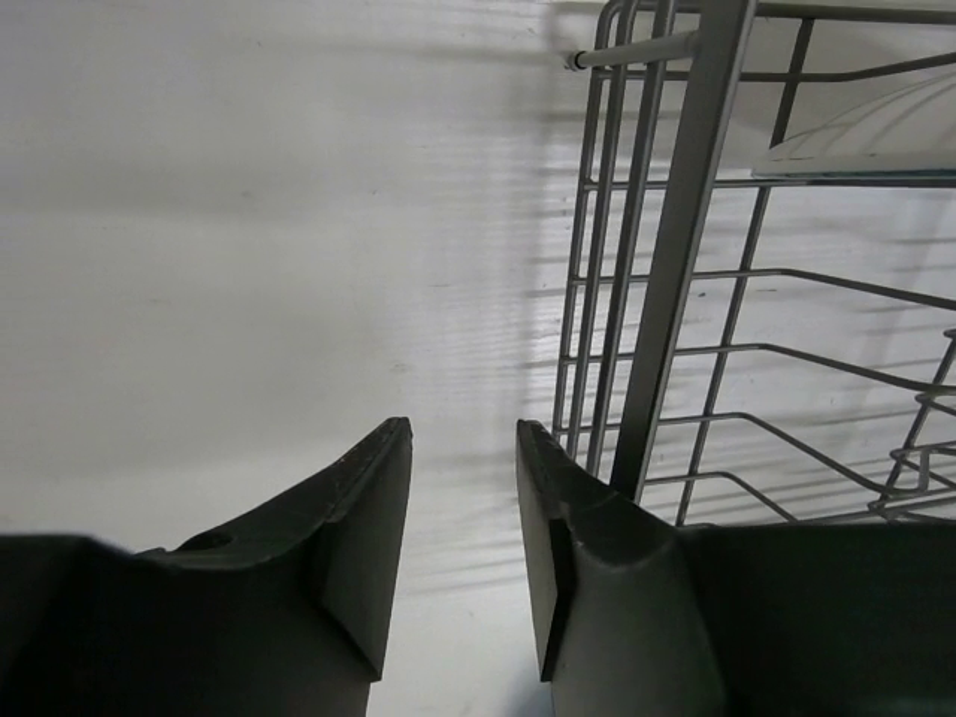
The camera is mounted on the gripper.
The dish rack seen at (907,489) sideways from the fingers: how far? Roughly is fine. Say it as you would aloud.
right two hundred thirty-six millimetres
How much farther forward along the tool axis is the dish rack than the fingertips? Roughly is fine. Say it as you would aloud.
sixty-three millimetres
